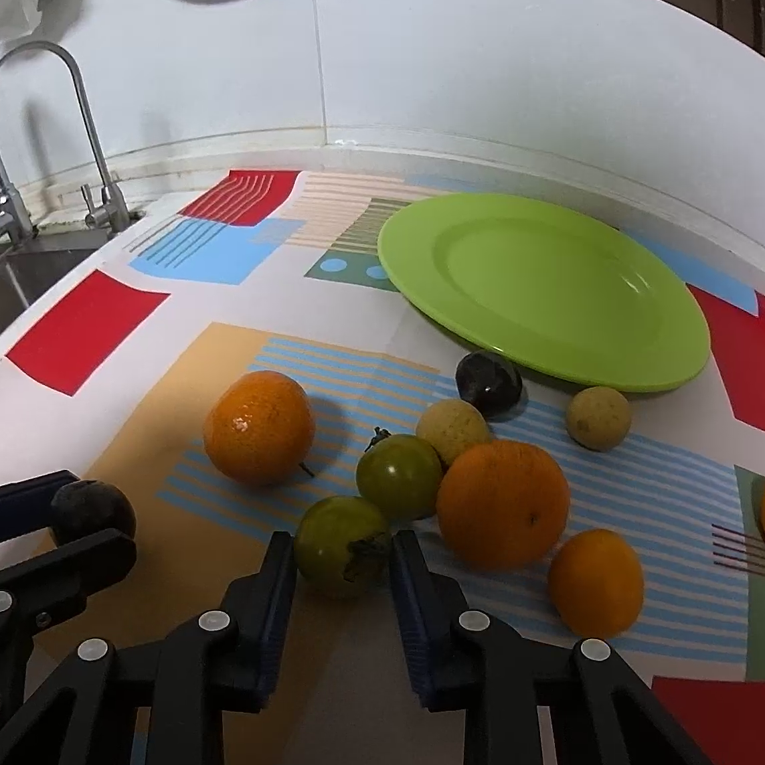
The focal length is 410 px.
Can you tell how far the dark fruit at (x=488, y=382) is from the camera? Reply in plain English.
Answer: By my estimate, the dark fruit at (x=488, y=382) is 151 mm from the camera.
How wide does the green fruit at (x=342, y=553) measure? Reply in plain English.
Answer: The green fruit at (x=342, y=553) is approximately 26 mm in width.
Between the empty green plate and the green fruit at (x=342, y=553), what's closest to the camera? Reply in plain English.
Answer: Of the empty green plate and the green fruit at (x=342, y=553), the shallower in depth is the green fruit.
